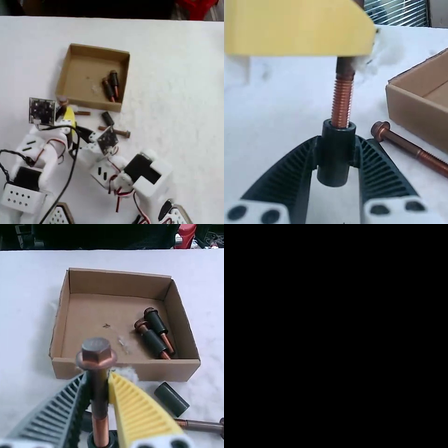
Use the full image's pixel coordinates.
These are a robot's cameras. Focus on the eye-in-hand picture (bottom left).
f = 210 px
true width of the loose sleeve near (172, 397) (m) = 0.019
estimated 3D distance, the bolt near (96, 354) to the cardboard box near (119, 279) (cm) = 23.6
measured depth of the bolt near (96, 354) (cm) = 10.8
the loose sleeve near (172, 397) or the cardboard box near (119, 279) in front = loose sleeve
